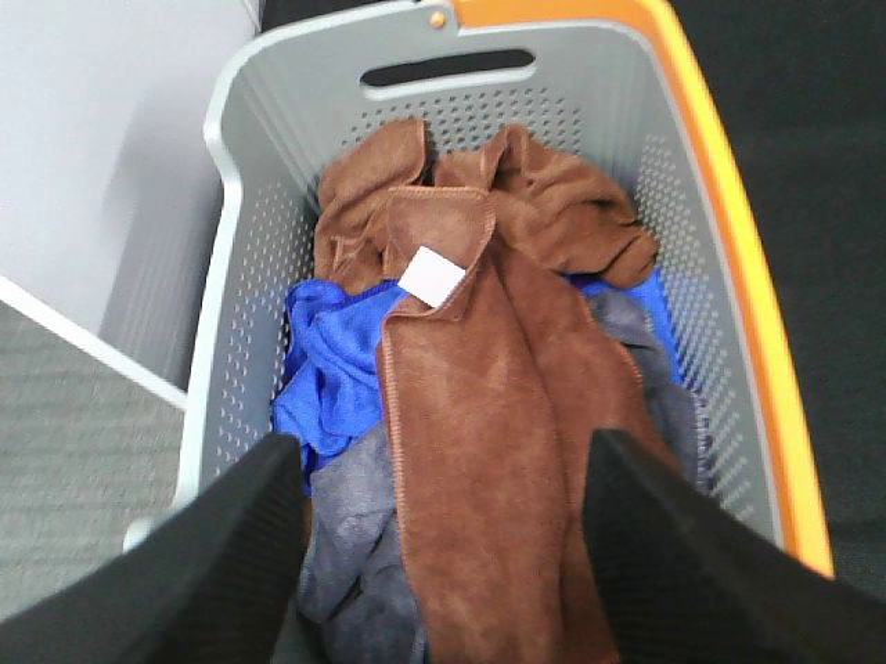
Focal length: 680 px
| est. distance the blue cloth at x=332, y=368 to the grey basket at x=251, y=181 | 0.124 metres |
| grip width for the small white tag at x=432, y=273 | 0.032 metres |
| sensor-to-grey cloth at x=353, y=538 distance | 0.375 metres |
| distant one of the blue cloth at x=332, y=368, the towel at x=485, y=444 | the blue cloth |
| camera-to-small white tag at x=432, y=273 distance | 0.380 metres |
